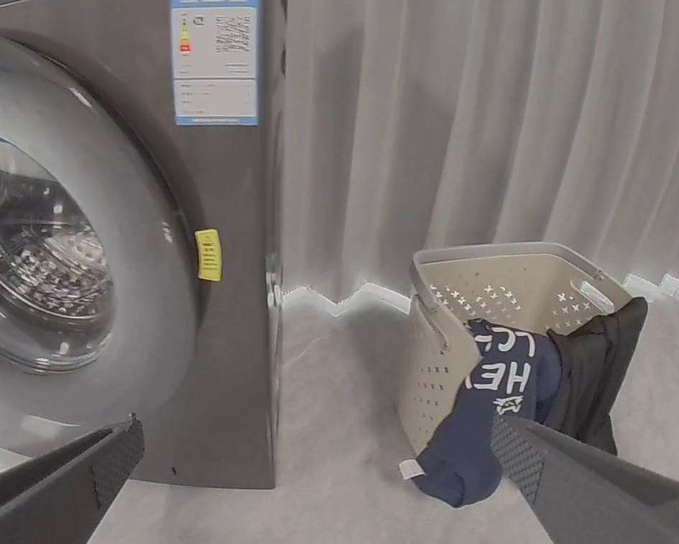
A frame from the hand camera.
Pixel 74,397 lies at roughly 39 centimetres from the camera.
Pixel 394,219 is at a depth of 102 centimetres.
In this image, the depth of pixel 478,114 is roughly 88 centimetres.
